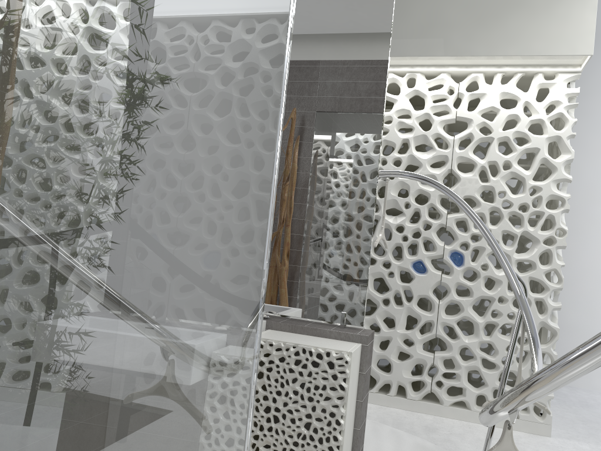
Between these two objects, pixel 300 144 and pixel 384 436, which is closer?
pixel 300 144

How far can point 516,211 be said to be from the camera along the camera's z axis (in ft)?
15.0

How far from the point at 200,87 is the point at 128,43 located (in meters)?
0.17

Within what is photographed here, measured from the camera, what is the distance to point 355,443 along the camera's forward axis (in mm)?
2486

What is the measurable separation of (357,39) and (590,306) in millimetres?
5251

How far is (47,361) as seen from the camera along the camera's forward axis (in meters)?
0.51

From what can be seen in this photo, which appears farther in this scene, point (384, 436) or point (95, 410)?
point (384, 436)

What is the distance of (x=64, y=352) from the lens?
0.53 metres

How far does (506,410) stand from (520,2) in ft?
12.6

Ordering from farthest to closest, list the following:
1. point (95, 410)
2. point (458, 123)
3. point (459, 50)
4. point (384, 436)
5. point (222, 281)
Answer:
point (458, 123) > point (459, 50) > point (384, 436) > point (222, 281) > point (95, 410)

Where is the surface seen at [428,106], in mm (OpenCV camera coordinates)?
(1190, -1103, 4829)

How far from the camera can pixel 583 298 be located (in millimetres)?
6389

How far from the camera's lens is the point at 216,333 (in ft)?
2.85

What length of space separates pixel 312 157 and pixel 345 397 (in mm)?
1231

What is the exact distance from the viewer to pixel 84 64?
518mm

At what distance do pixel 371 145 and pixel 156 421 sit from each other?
216 centimetres

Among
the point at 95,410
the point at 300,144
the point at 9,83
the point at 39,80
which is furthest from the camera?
the point at 300,144

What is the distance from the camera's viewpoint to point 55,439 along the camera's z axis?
1.72 feet

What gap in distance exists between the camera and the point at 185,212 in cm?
73

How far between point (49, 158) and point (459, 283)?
455cm

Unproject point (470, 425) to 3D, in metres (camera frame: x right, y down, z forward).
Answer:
(1.47, 1.72, 4.47)

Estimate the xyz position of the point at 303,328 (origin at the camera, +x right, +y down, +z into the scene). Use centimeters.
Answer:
(1, 51, 259)

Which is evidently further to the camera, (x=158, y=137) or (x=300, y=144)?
(x=300, y=144)
